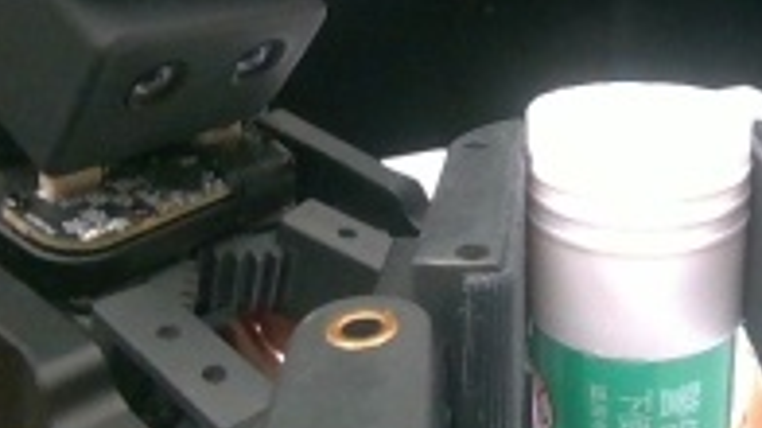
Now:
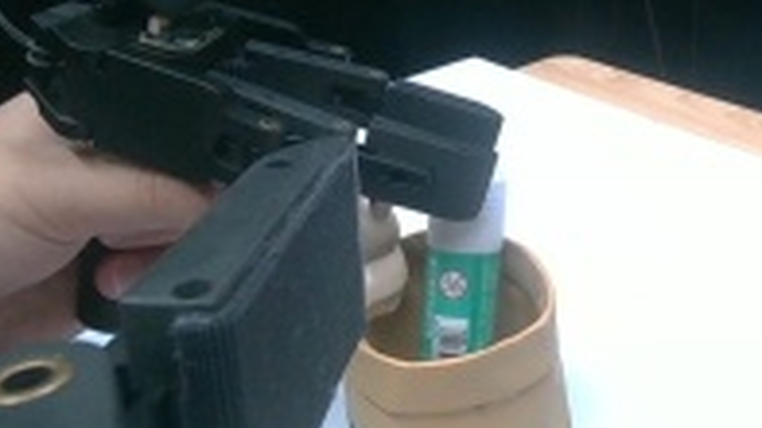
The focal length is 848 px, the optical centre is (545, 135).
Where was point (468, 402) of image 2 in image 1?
out of view
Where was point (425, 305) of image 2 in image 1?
out of view
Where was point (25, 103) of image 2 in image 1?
moved
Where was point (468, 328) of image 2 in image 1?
out of view
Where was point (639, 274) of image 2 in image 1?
out of view
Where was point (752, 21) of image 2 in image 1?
out of view
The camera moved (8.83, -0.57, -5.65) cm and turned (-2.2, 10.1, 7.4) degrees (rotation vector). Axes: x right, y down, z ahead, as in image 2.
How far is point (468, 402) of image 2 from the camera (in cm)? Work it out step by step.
Match in image 1: out of view, so can't triangulate
Depth by eye ≈ 24.5 cm
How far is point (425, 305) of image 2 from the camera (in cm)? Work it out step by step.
Match in image 1: out of view, so can't triangulate
Depth by eye ≈ 28.5 cm
